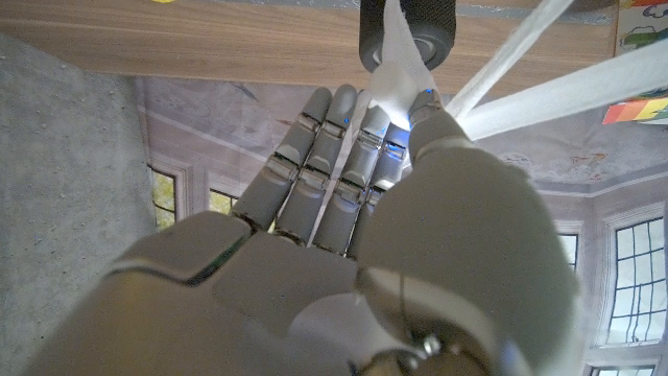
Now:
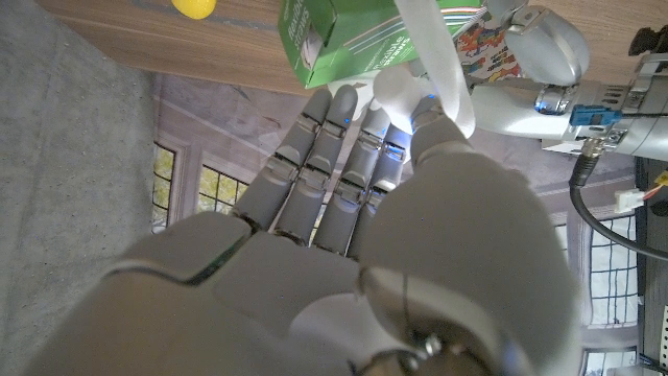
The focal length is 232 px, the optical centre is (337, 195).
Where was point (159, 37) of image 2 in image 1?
[123, 31]
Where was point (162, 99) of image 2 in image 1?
[148, 110]
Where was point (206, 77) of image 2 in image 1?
[198, 76]
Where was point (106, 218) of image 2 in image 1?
[108, 262]
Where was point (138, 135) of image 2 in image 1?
[128, 155]
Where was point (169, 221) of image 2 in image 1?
hidden
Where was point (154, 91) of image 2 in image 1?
[138, 99]
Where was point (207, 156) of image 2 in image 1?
[213, 178]
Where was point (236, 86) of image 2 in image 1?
[238, 82]
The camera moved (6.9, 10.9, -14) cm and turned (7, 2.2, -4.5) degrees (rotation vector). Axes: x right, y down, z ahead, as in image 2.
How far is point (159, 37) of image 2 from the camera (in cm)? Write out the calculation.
Same point in image 1: (123, 31)
Lens distortion: small, but non-square pixels can throw off triangulation
Depth: about 50.2 cm
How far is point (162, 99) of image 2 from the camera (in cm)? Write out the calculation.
Same point in image 1: (148, 110)
Lens distortion: small, but non-square pixels can throw off triangulation
Depth: about 66.2 cm
